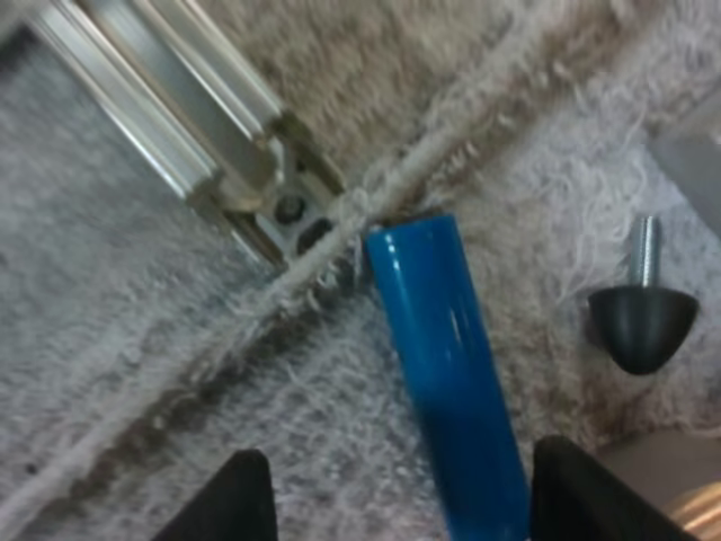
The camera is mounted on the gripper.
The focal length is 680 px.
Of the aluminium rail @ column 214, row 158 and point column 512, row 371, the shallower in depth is the aluminium rail @ column 214, row 158.
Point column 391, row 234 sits 126 millimeters from the camera.
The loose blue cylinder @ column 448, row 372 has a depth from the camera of 123 millimeters.
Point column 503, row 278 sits 136 millimeters from the camera.
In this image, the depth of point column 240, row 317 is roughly 134 millimeters.
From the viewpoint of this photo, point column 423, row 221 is 125 millimeters away.
